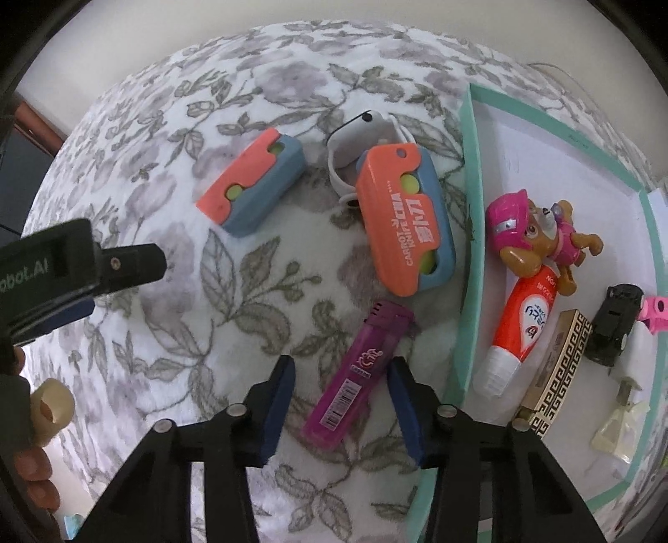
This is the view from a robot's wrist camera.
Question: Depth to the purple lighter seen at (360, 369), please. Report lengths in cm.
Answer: 11.6cm.

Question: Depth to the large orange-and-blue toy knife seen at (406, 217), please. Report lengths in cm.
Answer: 10.7cm.

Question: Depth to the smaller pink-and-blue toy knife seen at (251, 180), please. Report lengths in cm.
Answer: 13.0cm.

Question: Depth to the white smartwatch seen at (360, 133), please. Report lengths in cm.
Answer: 12.0cm.

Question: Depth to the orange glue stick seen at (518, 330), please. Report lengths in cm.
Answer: 10.0cm.

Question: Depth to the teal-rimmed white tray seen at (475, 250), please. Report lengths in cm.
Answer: 10.7cm.

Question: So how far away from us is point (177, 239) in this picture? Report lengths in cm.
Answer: 15.0cm.

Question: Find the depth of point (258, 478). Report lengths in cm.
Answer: 11.8cm.

